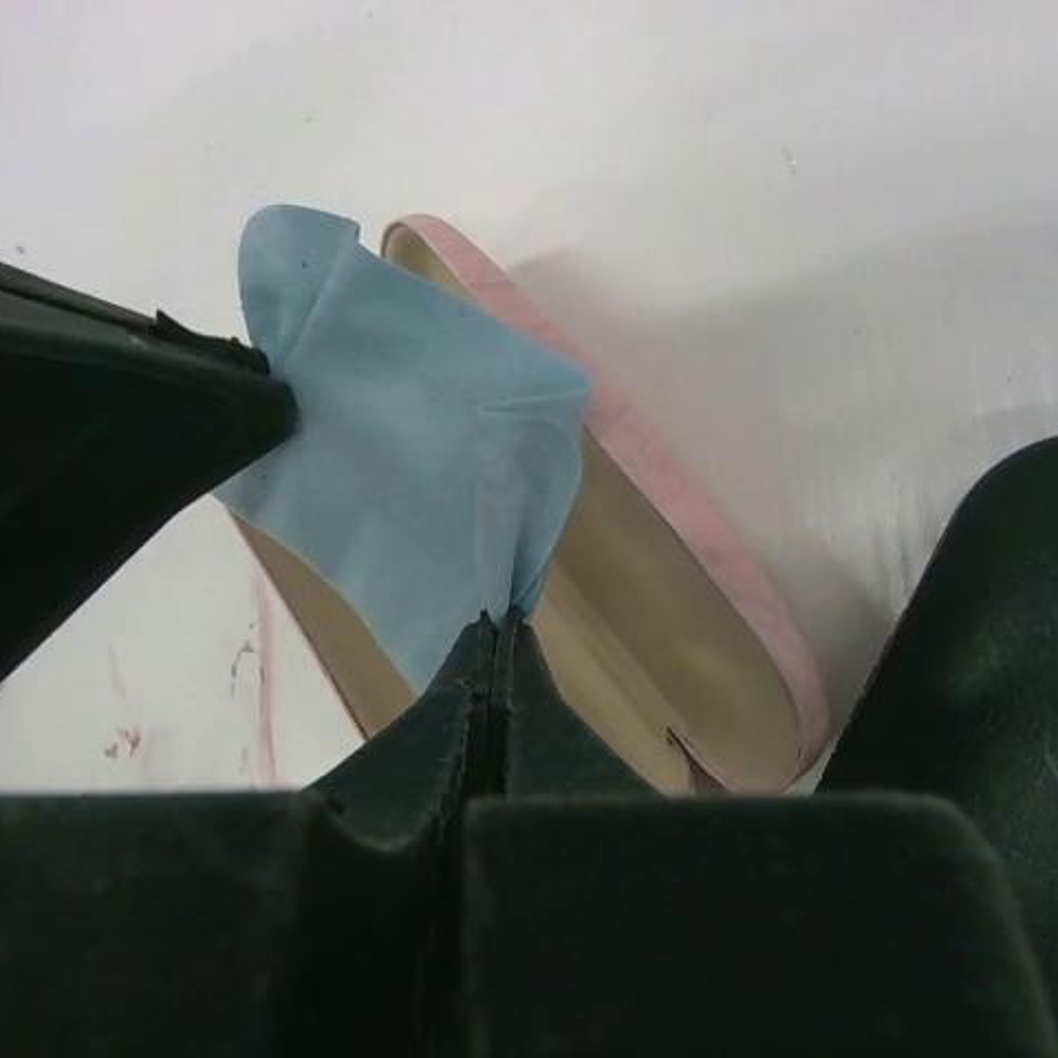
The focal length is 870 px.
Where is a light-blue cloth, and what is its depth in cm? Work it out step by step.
Position in the image: (422, 486)
Edge pixels: (300, 553), (464, 302)
Apparent span = √((464 - 300)² + (553 - 302)²) = 300 px
True span ≈ 6.0 cm
Distance = focal length · true span / apparent span = 870 · 6.0 / 300 = 17.4 cm
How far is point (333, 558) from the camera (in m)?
0.17
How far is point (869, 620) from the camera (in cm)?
18.7
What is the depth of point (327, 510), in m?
0.17
